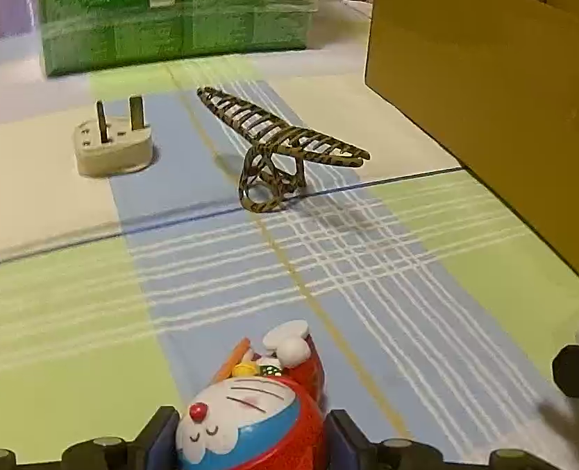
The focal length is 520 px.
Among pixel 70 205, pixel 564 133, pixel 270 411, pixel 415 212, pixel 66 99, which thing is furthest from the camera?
pixel 66 99

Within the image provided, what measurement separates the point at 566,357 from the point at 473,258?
0.111 m

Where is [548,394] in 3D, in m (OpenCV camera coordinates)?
(0.114, 0.066, 0.198)

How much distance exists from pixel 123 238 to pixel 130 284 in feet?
0.118

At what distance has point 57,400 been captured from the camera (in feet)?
0.583

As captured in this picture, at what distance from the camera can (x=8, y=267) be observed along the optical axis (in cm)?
23.4

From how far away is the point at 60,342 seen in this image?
0.201m

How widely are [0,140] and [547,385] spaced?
37.9cm

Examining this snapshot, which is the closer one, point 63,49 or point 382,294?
point 382,294

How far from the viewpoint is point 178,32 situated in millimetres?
454

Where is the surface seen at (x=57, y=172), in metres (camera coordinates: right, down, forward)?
(-0.146, -0.042, 0.305)

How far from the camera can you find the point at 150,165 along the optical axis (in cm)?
31.6

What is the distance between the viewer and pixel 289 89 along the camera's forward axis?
16.82 inches

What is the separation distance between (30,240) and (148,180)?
0.266ft

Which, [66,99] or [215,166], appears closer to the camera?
[215,166]

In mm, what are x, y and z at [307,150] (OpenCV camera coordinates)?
(9, -43, 260)

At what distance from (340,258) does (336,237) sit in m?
0.017

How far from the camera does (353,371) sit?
0.202 meters

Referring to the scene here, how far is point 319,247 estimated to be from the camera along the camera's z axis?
0.868 feet

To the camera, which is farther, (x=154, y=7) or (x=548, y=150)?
(x=154, y=7)

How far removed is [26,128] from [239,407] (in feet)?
1.045

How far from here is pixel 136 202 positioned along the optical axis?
285 mm

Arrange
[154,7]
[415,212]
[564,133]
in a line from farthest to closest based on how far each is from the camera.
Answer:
[154,7] > [415,212] > [564,133]
